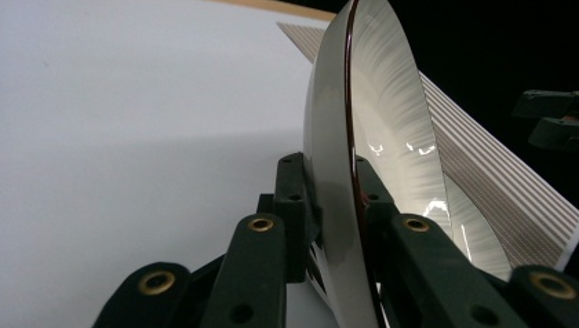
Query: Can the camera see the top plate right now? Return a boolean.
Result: true
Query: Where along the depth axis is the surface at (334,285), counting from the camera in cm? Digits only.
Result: 7.8
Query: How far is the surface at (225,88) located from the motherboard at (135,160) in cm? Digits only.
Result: can't see any motherboard
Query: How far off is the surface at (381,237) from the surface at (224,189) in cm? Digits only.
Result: 15.1
